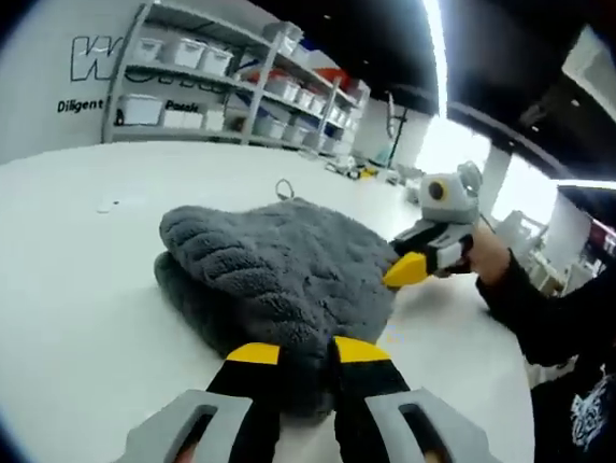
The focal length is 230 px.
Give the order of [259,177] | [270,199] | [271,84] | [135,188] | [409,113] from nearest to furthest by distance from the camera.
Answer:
1. [135,188]
2. [270,199]
3. [259,177]
4. [271,84]
5. [409,113]

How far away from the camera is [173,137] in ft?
6.880

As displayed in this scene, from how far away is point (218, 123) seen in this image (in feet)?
7.288

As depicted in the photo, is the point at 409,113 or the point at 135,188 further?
the point at 409,113

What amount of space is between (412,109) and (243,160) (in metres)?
5.813

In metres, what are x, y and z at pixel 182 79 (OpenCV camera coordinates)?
(-1.376, -1.697, 1.808)

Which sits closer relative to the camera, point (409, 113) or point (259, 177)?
point (259, 177)

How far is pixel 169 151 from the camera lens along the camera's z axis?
0.597 m

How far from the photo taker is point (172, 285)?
13.6cm

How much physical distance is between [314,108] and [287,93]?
672 millimetres

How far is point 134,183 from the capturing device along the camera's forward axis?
1.032ft

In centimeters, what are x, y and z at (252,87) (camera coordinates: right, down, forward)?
(-58.7, -153.2, 202.3)

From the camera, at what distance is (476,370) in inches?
5.97

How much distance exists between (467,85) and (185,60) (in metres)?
4.195

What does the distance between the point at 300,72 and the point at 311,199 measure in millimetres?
3097

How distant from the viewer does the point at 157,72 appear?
1500 millimetres

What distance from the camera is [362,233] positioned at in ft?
0.738
